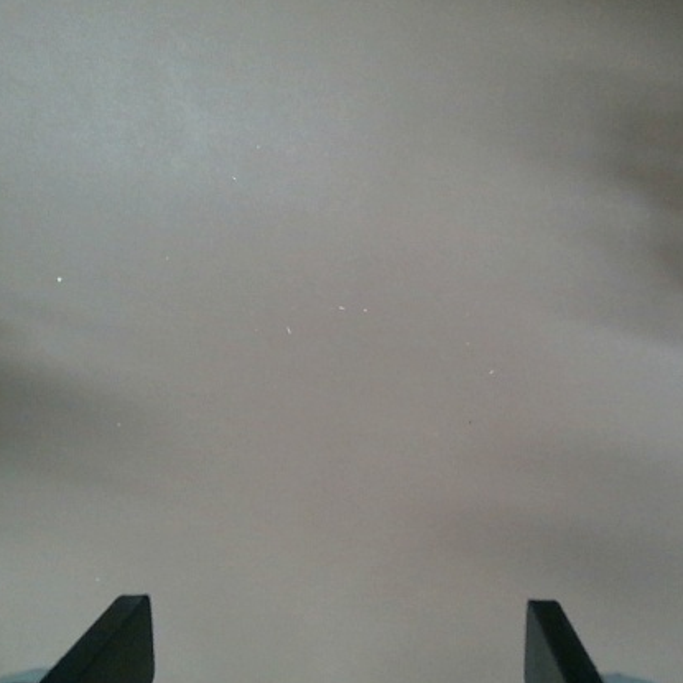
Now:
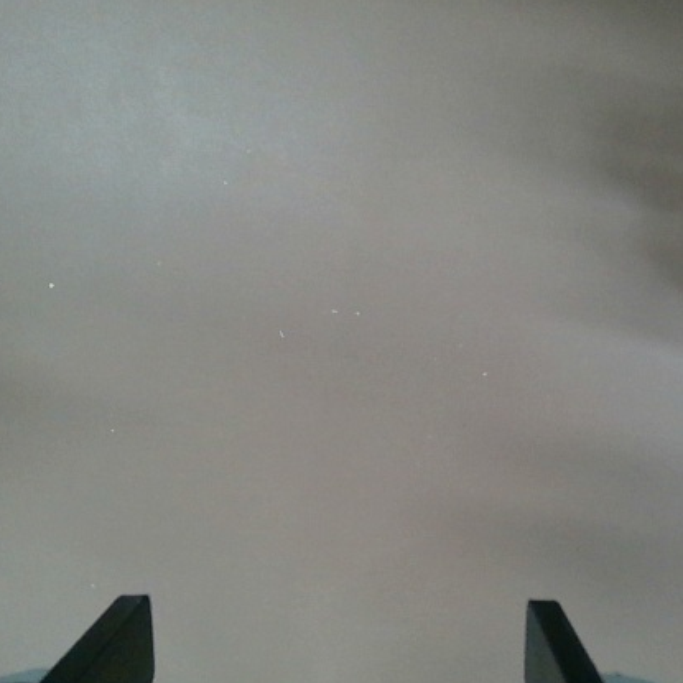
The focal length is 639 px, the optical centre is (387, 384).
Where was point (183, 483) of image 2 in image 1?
[188, 478]
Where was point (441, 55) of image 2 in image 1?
[452, 53]
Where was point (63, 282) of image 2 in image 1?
[71, 276]
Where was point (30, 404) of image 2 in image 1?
[36, 397]
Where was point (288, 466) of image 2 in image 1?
[294, 462]
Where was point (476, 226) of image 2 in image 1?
[484, 224]
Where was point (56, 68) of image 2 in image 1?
[67, 62]
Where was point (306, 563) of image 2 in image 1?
[311, 560]
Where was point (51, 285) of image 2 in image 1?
[59, 279]
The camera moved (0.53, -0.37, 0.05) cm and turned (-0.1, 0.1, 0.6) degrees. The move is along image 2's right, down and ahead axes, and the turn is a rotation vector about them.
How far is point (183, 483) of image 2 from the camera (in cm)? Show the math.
Same point in image 1: (188, 478)
Lens distortion: small
Corrected for the turn = (188, 478) rotated by (0.1, -0.1, -0.6) degrees = (188, 479)
Disparity in x = 188 - 183 = 5 px, too small to triangulate
Depth by eye ≈ 62.6 cm
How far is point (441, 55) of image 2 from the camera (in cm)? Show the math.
Same point in image 1: (452, 53)
Lens distortion: small
Corrected for the turn = (452, 53) rotated by (0.1, -0.1, -0.6) degrees = (447, 51)
Disparity in x = 447 - 441 = 6 px, too small to triangulate
Depth by eye ≈ 53.8 cm
